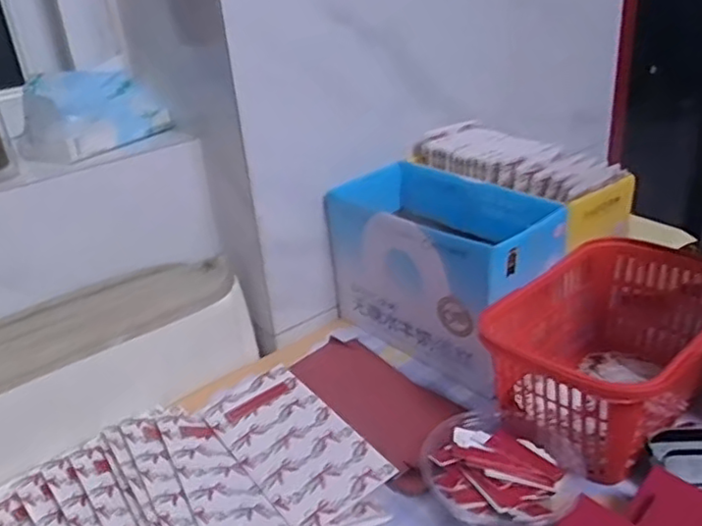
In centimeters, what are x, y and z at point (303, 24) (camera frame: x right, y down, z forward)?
(-4.7, -23.6, 64.4)

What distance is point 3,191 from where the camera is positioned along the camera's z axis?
0.596 meters

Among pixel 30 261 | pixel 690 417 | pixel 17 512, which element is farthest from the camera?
pixel 30 261

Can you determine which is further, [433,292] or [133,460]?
[433,292]

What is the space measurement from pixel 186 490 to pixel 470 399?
29.0 cm

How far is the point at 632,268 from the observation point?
63.8 centimetres

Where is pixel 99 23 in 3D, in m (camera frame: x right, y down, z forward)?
(-0.280, -0.267, 0.718)

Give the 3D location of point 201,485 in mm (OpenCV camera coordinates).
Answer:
(-111, 165, 482)

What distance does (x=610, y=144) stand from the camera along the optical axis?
48.36 inches

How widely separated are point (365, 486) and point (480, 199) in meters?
0.322

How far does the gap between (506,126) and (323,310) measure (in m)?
0.552

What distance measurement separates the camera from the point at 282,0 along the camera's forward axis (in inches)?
24.31

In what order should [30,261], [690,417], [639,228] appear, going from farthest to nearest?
[639,228] > [30,261] > [690,417]

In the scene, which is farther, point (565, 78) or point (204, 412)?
point (565, 78)

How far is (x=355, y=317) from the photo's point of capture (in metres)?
0.745

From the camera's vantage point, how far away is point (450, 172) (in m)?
0.710

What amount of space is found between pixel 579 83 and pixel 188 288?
0.817m

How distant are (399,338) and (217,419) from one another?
21.8cm

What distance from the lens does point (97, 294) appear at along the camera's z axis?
2.107 ft

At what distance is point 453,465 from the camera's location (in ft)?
1.635

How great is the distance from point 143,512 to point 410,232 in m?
0.327

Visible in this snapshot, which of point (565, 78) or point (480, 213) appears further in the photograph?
point (565, 78)

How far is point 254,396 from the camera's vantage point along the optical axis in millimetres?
578
